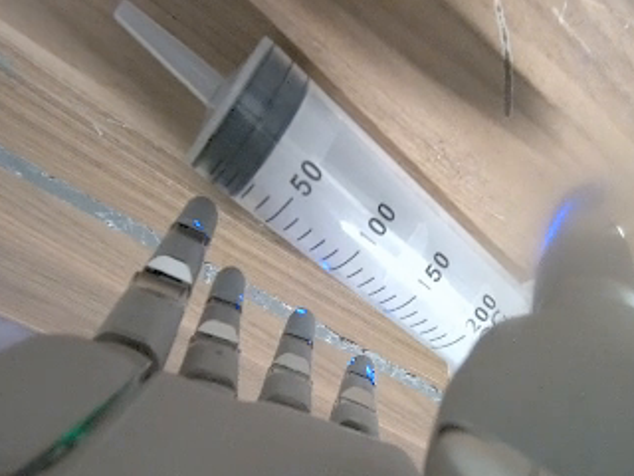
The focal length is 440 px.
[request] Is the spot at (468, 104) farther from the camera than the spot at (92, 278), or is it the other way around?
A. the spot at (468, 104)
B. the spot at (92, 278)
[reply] B
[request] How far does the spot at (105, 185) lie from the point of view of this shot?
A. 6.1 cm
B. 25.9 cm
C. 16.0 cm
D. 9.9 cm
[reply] B
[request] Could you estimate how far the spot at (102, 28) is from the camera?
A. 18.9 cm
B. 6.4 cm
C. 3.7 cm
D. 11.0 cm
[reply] A
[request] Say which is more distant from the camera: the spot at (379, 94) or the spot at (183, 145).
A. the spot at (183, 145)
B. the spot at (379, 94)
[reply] A
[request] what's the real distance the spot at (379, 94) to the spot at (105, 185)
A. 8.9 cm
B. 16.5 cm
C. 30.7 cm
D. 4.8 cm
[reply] B
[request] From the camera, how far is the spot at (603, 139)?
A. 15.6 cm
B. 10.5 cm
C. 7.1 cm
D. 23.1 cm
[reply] A
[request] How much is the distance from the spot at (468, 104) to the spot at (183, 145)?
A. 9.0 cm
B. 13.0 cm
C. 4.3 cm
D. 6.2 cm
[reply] B
